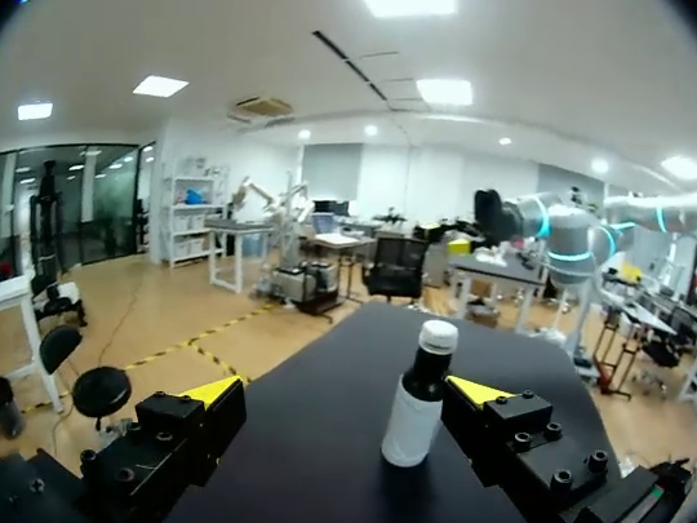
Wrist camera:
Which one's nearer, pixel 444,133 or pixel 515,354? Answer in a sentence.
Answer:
Pretty sure it's pixel 515,354.
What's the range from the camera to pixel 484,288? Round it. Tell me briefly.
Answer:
Close to 11 feet.
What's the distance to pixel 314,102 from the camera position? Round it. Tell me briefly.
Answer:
Close to 10 feet.
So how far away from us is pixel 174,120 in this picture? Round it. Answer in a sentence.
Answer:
It's about 11 feet away.
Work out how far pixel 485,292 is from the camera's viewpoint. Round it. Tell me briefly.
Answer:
Roughly 12 feet from the viewpoint.
